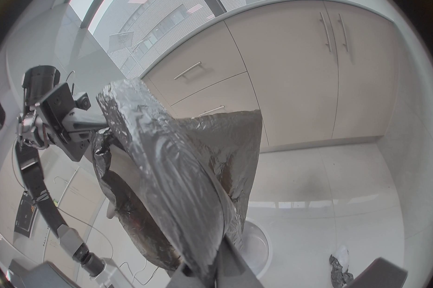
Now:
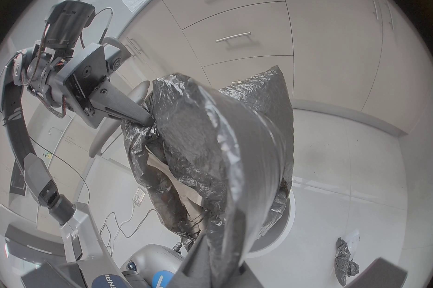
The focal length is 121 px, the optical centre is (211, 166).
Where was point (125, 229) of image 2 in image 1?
[140, 278]
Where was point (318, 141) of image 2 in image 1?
[296, 176]
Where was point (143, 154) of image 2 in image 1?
moved
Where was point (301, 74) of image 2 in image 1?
[270, 126]
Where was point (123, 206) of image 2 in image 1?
[135, 256]
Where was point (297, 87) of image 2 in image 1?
[269, 136]
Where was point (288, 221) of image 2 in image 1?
[267, 254]
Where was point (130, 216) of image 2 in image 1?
[143, 265]
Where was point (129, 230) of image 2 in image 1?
[144, 278]
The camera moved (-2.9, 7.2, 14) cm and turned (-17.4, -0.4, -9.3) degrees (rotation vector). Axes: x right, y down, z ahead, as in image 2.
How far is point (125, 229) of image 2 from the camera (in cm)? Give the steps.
Match in image 1: (140, 278)
Lens distortion: too large to triangulate
Estimated depth ≈ 70.3 cm
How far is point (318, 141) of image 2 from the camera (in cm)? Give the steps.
Match in image 1: (296, 176)
Lens distortion: too large to triangulate
Estimated depth ≈ 46.3 cm
